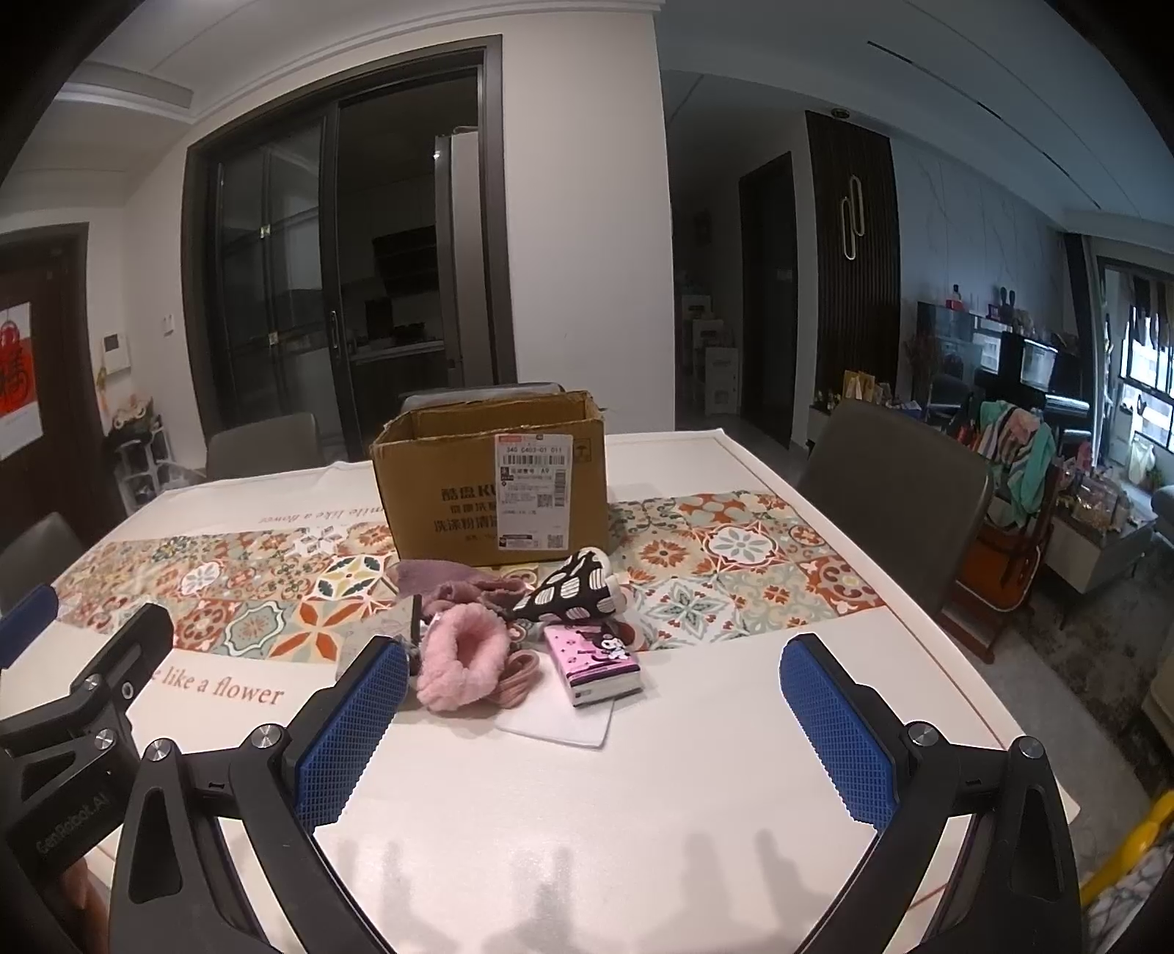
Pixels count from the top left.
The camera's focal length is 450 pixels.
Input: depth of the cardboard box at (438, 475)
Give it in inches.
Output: 16.5
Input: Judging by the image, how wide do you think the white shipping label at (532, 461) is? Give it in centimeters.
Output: 7.2
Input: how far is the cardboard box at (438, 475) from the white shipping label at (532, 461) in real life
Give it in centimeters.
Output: 9.3
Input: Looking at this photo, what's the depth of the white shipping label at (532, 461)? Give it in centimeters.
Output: 42.4
